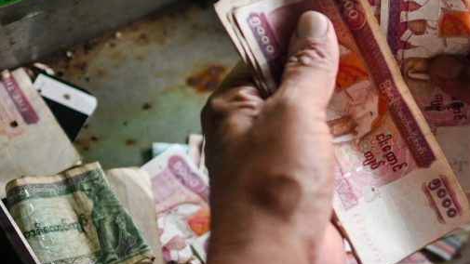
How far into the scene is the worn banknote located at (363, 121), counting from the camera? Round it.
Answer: 54 cm.
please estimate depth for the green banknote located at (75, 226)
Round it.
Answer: 55 cm.
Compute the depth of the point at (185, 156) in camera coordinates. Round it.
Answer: 61 cm.
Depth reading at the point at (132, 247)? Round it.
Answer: 54 cm.
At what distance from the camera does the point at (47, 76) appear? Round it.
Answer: 61 cm.
